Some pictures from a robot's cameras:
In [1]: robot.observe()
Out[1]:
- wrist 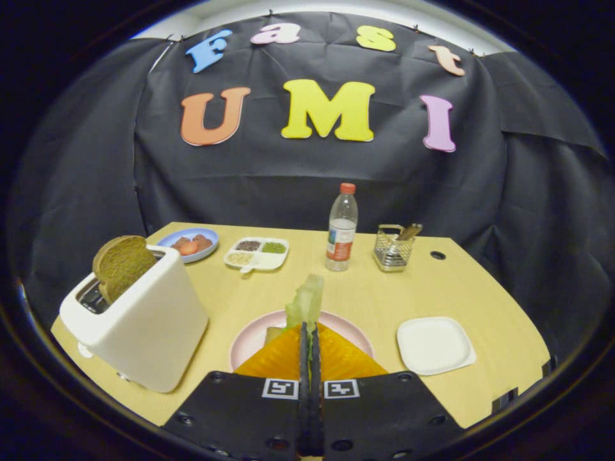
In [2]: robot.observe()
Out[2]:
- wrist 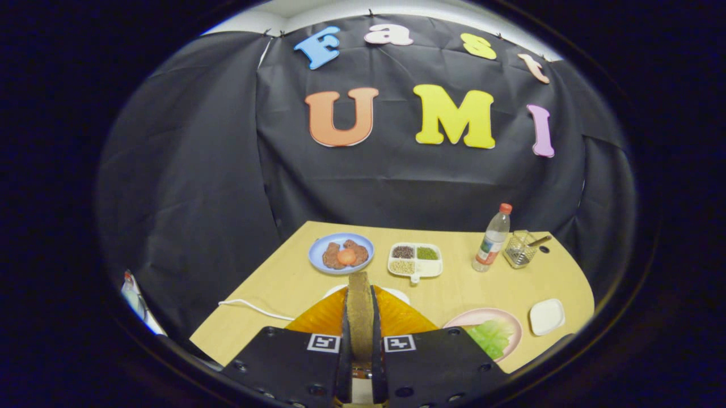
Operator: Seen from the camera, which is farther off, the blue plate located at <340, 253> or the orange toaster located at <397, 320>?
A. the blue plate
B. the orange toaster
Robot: A
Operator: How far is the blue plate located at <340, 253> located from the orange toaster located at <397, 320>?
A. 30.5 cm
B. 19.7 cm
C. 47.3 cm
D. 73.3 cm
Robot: C
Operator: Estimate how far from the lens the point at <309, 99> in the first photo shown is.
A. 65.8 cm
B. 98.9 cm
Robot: A
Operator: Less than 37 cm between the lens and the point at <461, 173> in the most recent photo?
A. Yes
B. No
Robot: B
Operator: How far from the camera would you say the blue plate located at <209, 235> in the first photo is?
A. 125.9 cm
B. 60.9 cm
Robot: B
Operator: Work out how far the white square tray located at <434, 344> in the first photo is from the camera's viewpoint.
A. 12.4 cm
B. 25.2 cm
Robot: B
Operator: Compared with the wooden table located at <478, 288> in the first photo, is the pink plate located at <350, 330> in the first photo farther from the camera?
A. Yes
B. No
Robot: B
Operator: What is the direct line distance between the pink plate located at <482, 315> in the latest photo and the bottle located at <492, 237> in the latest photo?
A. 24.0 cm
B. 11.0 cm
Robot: A
